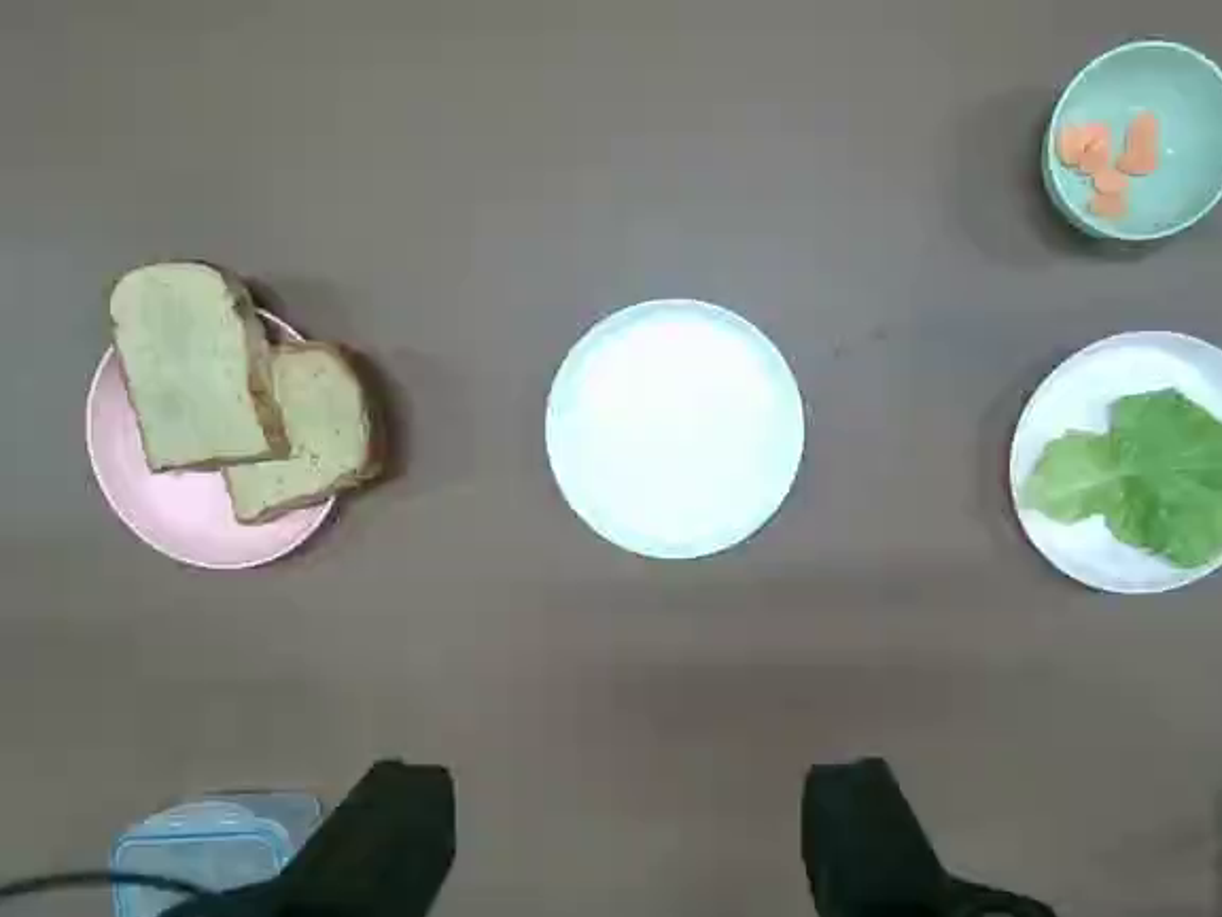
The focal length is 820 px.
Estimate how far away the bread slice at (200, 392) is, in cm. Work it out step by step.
Actual size ≈ 14.2 cm
Edges: (175, 264), (216, 468)
Size in pixels = √((216 - 175)² + (468 - 264)²) = 208 px
Depth = focal length × actual size / size in pixels = 820 × 14.2 / 208 = 56.0 cm
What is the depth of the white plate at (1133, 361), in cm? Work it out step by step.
Actual size ≈ 18.5 cm
Edges: (1144, 332), (1144, 593)
Size in pixels = 593 - 332 = 261 px
Depth = focal length × actual size / size in pixels = 820 × 18.5 / 261 = 58.1 cm
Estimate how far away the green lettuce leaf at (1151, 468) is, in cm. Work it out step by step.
Actual size ≈ 11.2 cm
Edges: (1123, 543), (1179, 394)
Size in pixels = √((1179 - 1123)² + (543 - 394)²) = 159 px
Depth = focal length × actual size / size in pixels = 820 × 11.2 / 159 = 57.8 cm
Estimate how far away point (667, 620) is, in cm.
62.5
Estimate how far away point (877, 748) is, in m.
0.627
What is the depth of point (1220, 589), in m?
0.598
